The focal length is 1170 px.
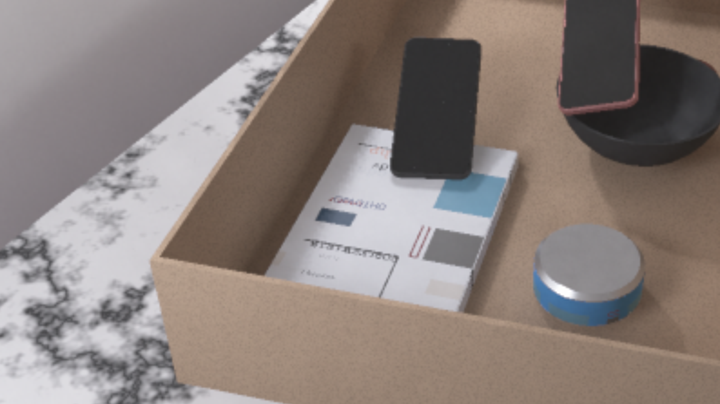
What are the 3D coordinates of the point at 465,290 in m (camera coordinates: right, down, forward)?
(0.079, 0.067, 0.890)

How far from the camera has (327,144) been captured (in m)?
1.06

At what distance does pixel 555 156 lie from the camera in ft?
3.38

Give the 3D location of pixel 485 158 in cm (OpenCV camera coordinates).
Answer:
(10.7, -3.7, 100.7)

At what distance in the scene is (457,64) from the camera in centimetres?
103.2

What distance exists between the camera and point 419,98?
1020 millimetres

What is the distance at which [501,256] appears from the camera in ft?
3.08

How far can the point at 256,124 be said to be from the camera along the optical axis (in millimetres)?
909

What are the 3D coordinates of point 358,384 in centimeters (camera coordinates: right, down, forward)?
(0.0, 12.3, 80.8)

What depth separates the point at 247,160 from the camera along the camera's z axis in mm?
905

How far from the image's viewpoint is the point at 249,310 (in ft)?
2.60

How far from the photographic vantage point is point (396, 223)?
951 millimetres
